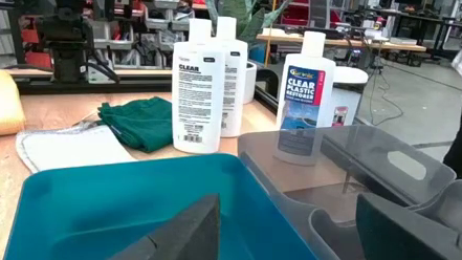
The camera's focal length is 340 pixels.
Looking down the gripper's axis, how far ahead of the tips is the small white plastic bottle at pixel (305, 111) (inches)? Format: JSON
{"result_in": 13.7}

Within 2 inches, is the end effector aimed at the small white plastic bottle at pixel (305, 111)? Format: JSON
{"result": false}

